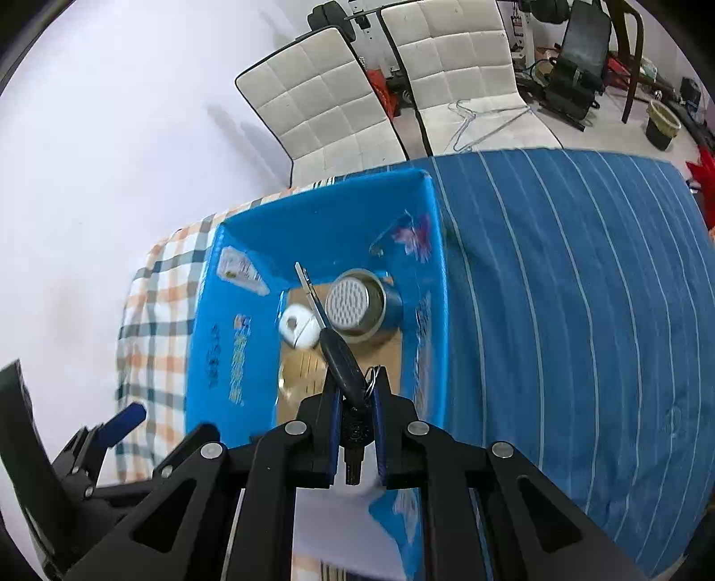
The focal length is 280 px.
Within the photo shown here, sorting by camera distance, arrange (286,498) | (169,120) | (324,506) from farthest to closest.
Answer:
(169,120) > (324,506) > (286,498)

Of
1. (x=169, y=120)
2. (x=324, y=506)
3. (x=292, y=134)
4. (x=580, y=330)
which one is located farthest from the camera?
(x=292, y=134)

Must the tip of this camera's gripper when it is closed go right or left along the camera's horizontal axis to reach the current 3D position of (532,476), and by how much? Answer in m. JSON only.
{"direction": "right", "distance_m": 0.046}

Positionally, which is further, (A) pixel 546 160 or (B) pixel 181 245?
(B) pixel 181 245

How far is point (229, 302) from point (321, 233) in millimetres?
135

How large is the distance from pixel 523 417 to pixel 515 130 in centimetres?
81.2

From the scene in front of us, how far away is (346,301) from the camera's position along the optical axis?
257 mm

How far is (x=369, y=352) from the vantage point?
299 millimetres

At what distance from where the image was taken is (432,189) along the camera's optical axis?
7.84 inches

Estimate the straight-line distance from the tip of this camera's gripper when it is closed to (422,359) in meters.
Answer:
0.106

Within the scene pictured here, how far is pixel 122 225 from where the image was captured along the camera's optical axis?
482mm

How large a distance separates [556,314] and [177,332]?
0.604 meters

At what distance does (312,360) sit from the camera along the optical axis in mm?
297

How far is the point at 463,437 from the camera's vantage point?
237 millimetres

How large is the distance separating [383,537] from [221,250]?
0.353 m

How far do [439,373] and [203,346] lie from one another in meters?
0.245

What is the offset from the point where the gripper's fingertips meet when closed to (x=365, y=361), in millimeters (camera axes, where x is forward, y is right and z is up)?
(169, 12, -27)

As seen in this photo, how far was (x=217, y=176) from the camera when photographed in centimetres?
78.3

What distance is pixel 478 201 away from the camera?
29.4 cm

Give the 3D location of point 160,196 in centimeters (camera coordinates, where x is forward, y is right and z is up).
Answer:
(58.6, -53.7, 29.7)

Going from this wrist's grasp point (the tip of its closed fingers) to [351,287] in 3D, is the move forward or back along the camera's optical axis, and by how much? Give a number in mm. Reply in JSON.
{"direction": "forward", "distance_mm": 127}

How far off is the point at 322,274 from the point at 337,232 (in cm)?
6.6

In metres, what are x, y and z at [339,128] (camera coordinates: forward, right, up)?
(0.841, -0.053, 0.622)

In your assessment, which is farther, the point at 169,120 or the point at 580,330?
the point at 169,120

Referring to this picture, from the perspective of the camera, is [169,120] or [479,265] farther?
[169,120]

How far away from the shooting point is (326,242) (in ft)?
0.974

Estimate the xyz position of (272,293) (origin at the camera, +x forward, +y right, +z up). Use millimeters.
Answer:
(348, -106, 13)
